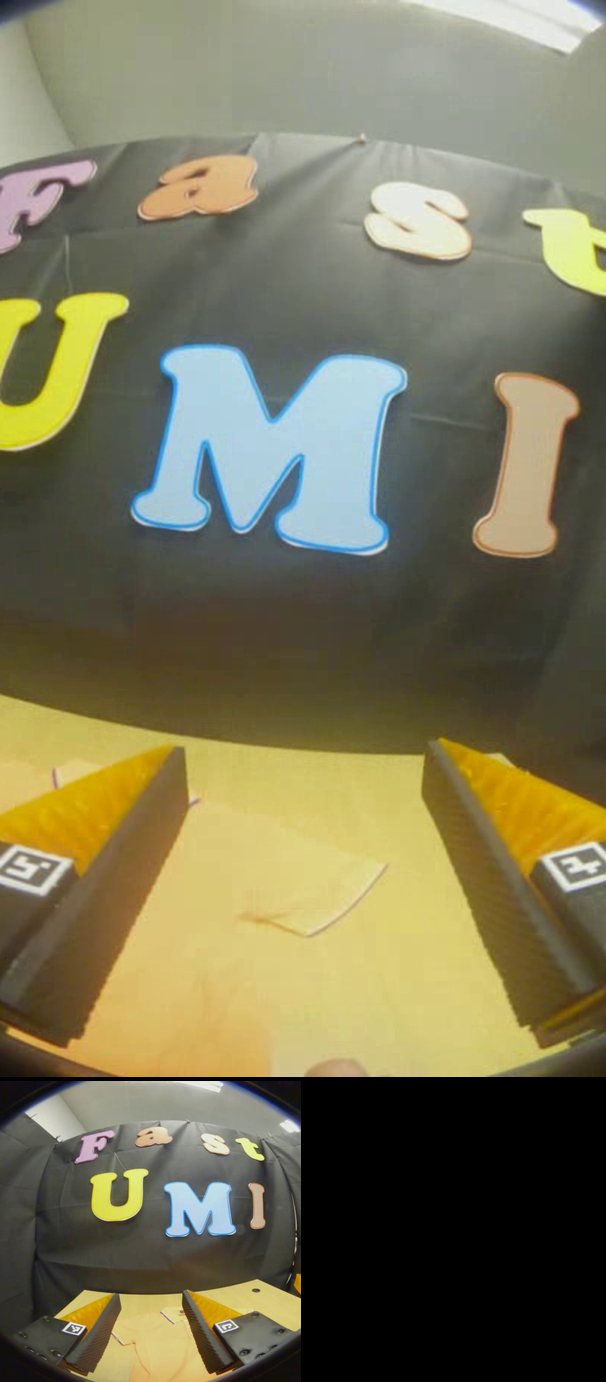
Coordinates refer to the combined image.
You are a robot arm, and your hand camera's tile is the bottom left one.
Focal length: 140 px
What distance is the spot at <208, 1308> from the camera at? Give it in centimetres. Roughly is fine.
Around 9cm.
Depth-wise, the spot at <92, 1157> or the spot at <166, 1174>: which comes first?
The spot at <166, 1174>.
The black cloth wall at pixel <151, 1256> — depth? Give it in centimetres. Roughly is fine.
Around 74cm.
